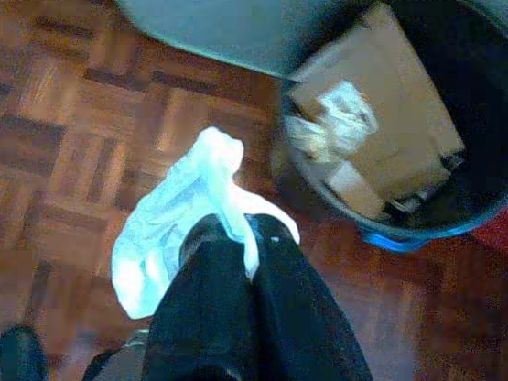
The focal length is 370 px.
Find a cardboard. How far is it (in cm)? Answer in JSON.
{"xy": [373, 57], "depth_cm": 48.8}
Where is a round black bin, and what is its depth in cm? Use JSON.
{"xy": [465, 49], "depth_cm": 45.9}
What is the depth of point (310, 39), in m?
0.464
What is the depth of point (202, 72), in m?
0.709
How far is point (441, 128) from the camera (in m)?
0.480
